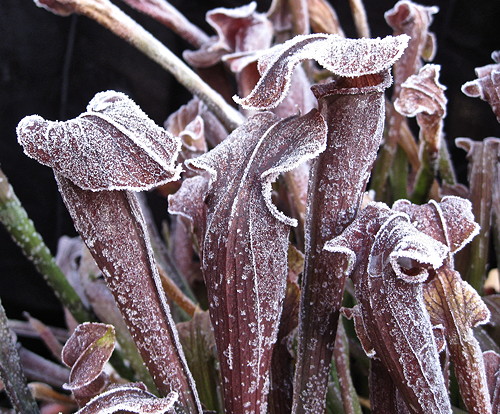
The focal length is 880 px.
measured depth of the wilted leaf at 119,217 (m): 0.256
